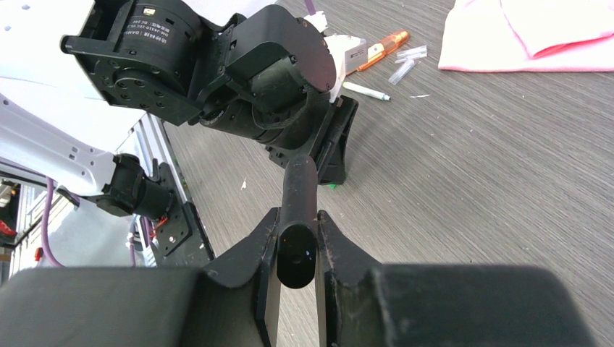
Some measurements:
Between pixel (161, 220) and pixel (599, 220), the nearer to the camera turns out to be pixel (599, 220).
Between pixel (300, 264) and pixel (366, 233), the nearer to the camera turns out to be pixel (300, 264).
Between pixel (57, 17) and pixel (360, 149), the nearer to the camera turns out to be pixel (57, 17).
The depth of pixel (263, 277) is 7.7 cm.
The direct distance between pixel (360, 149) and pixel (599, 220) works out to 24.9 cm.
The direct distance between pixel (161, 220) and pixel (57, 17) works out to 42.2 cm.
